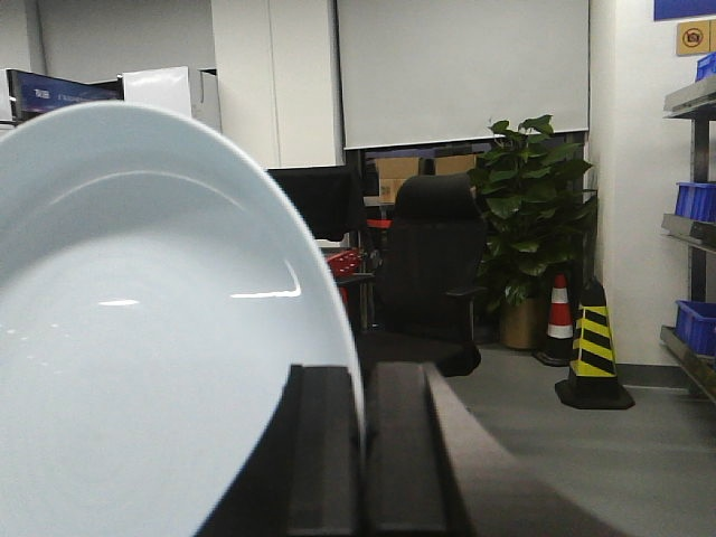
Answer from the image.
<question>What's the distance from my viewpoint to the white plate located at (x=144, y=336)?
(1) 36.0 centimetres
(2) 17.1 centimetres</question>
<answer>2</answer>
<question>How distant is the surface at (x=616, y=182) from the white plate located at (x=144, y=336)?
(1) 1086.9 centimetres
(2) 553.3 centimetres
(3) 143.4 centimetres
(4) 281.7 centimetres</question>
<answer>4</answer>
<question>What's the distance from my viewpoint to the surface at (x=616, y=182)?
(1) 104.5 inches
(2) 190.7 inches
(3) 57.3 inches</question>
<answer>1</answer>
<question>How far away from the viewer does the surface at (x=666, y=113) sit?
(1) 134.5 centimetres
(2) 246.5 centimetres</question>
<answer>2</answer>
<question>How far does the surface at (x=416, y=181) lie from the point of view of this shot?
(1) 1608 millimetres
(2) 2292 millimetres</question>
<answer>2</answer>
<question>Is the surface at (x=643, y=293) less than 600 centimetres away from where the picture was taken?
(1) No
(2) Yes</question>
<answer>2</answer>
